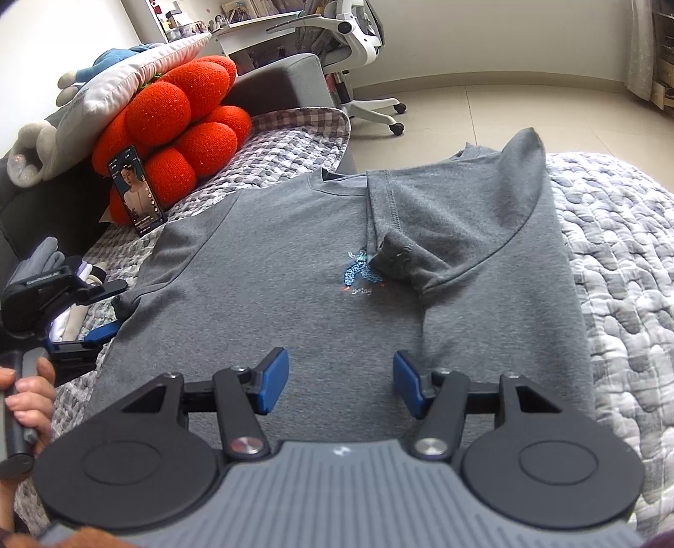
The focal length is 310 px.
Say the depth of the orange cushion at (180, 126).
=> 476 mm
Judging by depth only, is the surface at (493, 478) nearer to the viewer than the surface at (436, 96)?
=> Yep
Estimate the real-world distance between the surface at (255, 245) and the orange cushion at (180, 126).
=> 381 mm
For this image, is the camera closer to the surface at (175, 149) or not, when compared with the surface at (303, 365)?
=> Nope
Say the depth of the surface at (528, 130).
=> 242 mm
